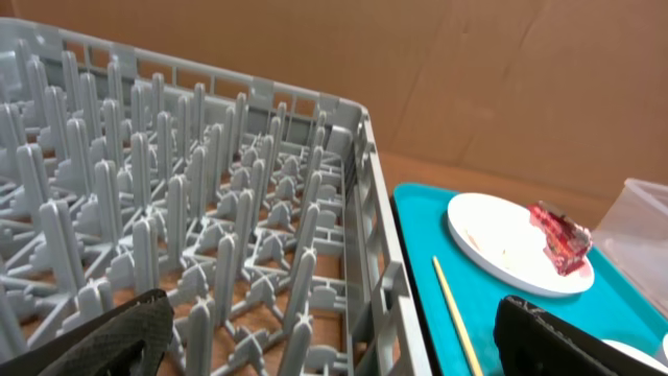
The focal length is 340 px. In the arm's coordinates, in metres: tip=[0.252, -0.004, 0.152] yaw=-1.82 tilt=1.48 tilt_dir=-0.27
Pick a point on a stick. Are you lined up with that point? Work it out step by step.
Stick: at (454, 314)
Spot straight below the gripper: below the picture
Gap right in the picture ≈ 0.161 m
Gap up in the picture ≈ 0.147 m
Picture right, in the arm's axes = (cos(yaw), sin(yaw)) = (cos(-1.82), sin(-1.82)) = (-0.247, -0.969)
Picture up, in the arm's axes = (-sin(yaw), cos(yaw)) = (0.969, -0.247)
Move = gap right × picture right + gap up × picture up = 0.161 × (-0.247, -0.969) + 0.147 × (0.969, -0.247) = (0.103, -0.192) m
Target = tip + move = (0.252, -0.004) + (0.103, -0.192) = (0.355, -0.196) m
Length of the move = √(0.103² + (-0.192)²) = 0.218 m
Lined up (within 0.02 m)? 0.218 ≥ 0.02, so no
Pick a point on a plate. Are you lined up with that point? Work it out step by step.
Plate: at (501, 245)
Spot straight below the gripper: below the picture
Gap right in the picture ≈ 0.265 m
Gap up in the picture ≈ 0.272 m
Picture right, in the arm's axes = (cos(yaw), sin(yaw)) = (cos(-1.82), sin(-1.82)) = (-0.247, -0.969)
Picture up, in the arm's axes = (-sin(yaw), cos(yaw)) = (0.969, -0.247)
Move = gap right × picture right + gap up × picture up = 0.265 × (-0.247, -0.969) + 0.272 × (0.969, -0.247) = (0.198, -0.324) m
Target = tip + move = (0.252, -0.004) + (0.198, -0.324) = (0.450, -0.328) m
Length of the move = √(0.198² + (-0.324)²) = 0.380 m
Lined up (within 0.02 m)? 0.380 ≥ 0.02, so no
